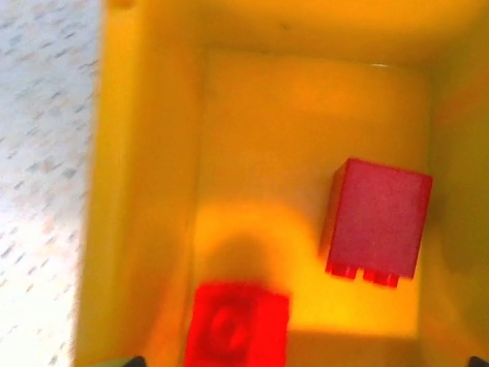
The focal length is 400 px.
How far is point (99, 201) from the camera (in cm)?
9.3
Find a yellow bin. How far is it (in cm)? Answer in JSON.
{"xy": [241, 91], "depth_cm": 17.0}
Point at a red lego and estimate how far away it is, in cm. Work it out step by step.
Location: (236, 337)
Edges: (190, 325), (285, 338)
Apparent size = sqrt((285 - 190)^2 + (338 - 325)^2) = 96 px
True size ≈ 3.2 cm
Depth = focal length * true size / apparent size = 400 * 3.2 / 96 = 13.3 cm
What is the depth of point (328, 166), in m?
0.173
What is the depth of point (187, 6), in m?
0.131
